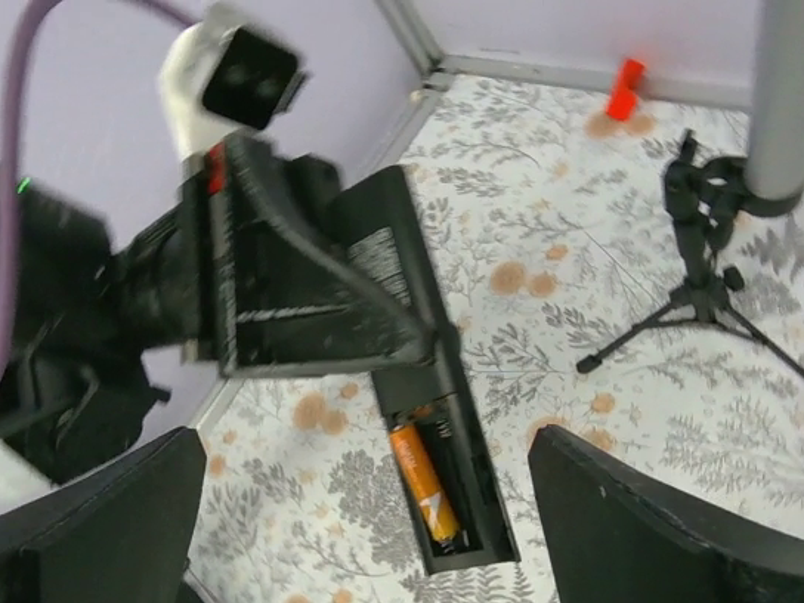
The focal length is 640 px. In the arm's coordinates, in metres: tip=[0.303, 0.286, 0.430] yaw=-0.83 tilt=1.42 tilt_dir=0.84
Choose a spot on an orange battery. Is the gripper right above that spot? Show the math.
Orange battery: pixel (404, 436)
Going straight down, the gripper lands at: (503, 527)
Error right in the image ≈ -0.027 m
Error up in the image ≈ 0.033 m
Image right, in the arm's axes = (cos(yaw), sin(yaw)) = (cos(-0.83), sin(-0.83)) = (0.675, -0.738)
Image up, in the arm's axes = (-sin(yaw), cos(yaw)) = (0.738, 0.675)
Move = error right × image right + error up × image up = -0.027 × (0.675, -0.738) + 0.033 × (0.738, 0.675) = (0.006, 0.042) m
Goal = tip + move = (0.303, 0.286) + (0.006, 0.042) = (0.309, 0.328) m
Distance to move = √(0.006² + 0.042²) = 0.042 m
Lined up (within 0.02 m)? 0.042 ≥ 0.02, so no
